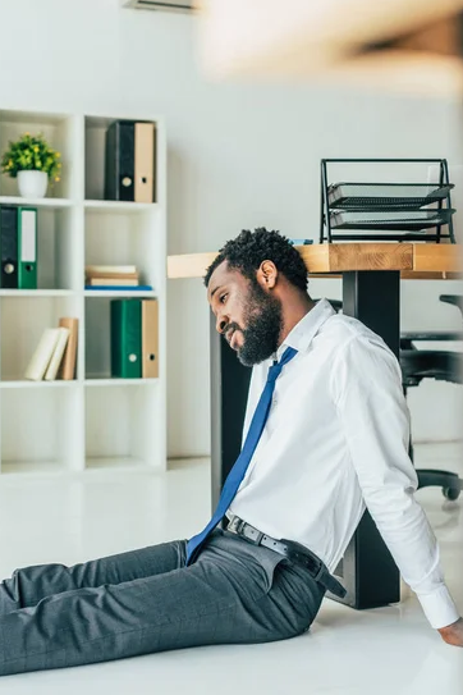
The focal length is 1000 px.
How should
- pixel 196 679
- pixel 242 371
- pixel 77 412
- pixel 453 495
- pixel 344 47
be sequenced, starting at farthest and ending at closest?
pixel 77 412 > pixel 453 495 > pixel 242 371 > pixel 196 679 > pixel 344 47

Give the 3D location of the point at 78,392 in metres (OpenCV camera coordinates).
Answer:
(-0.70, 0.21, 4.60)

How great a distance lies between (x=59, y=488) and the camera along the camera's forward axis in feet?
13.8

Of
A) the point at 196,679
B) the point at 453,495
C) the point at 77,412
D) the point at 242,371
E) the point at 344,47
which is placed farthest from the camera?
the point at 77,412

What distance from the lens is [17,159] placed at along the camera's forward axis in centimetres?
457

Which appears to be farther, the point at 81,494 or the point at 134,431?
the point at 134,431

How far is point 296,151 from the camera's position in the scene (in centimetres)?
537

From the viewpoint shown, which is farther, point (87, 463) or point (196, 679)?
point (87, 463)

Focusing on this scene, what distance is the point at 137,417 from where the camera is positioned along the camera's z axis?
16.4ft

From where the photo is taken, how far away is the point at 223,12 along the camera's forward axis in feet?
0.99

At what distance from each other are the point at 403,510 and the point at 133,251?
333 cm

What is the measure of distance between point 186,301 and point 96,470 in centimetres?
105

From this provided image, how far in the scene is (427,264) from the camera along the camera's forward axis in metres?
2.26

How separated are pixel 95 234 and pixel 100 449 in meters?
1.08

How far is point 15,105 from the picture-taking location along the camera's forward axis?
4.71 metres

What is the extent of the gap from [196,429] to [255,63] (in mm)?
4947

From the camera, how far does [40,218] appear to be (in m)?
4.92

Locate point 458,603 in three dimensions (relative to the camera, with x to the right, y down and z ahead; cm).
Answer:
(54, 61, 239)

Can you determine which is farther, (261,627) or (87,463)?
(87,463)

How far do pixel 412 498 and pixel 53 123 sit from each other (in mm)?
3464

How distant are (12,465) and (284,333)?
291 cm

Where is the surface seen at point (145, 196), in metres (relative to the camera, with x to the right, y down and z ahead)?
(-0.41, -0.72, 4.76)

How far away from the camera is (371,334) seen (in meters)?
2.11
